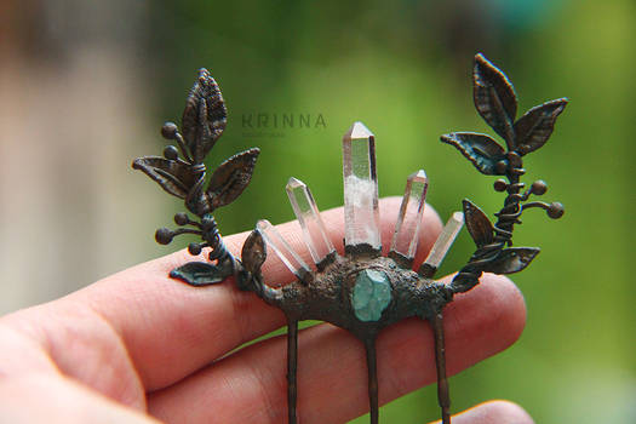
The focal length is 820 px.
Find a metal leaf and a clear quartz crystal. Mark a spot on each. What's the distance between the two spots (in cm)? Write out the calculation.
Metal leaf: pixel (204, 116), depth ~ 16.1 cm
Clear quartz crystal: pixel (360, 188), depth ~ 17.0 cm
Offset across the image ~ 3.4 cm
Depth offset = 17.0 - 16.1 = 0.9 cm
Total distance = sqrt(offset across the image**2 + depth offset**2) = sqrt(3.4**2 + 0.9**2) = 3.5 cm
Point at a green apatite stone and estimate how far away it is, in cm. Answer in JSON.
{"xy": [371, 294], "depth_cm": 16.5}
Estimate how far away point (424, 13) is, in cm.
20.7
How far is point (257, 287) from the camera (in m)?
0.165
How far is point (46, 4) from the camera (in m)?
0.205
